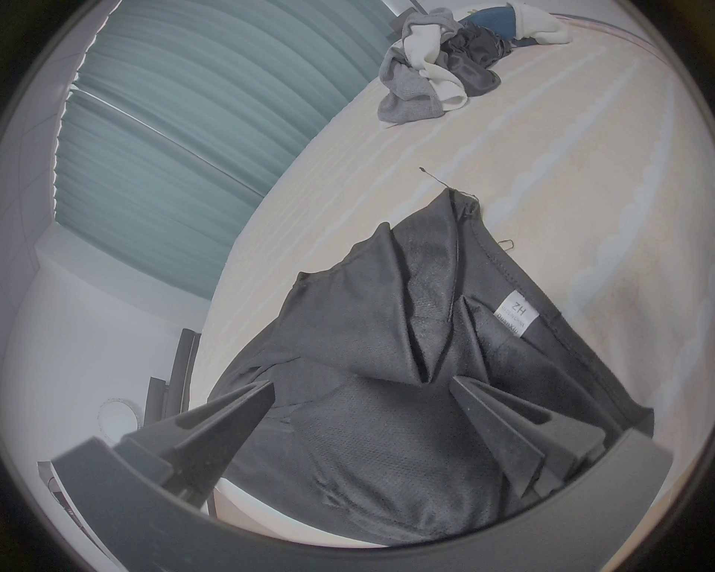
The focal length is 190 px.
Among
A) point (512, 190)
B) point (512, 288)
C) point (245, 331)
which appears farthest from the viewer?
point (245, 331)

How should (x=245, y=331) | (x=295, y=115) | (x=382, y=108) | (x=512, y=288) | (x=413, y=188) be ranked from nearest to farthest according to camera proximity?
(x=512, y=288), (x=413, y=188), (x=382, y=108), (x=245, y=331), (x=295, y=115)

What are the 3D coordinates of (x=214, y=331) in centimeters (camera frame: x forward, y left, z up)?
(64.0, 56.1, -17.7)

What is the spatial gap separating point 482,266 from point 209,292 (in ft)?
9.14

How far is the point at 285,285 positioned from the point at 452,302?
26.0cm

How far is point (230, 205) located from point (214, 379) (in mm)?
1532

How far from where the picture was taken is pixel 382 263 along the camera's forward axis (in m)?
0.15

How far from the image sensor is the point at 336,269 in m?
0.20

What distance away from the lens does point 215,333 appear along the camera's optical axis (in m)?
0.60

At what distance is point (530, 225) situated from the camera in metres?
0.10

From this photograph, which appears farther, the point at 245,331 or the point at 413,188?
the point at 245,331

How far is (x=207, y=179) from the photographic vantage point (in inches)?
46.88

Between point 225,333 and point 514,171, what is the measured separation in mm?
667

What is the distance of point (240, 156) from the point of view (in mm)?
1146

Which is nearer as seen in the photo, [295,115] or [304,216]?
[304,216]

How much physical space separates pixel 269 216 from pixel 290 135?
3.126 feet

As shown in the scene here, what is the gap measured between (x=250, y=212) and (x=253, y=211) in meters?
0.02

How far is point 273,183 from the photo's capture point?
4.496ft

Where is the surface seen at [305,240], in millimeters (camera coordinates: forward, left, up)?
(316, 87, 78)

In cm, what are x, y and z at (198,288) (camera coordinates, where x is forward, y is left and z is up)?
(198.6, 198.0, -2.5)

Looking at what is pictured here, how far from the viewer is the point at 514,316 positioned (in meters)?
0.08

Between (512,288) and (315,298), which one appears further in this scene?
(315,298)

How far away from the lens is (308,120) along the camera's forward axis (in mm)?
1085
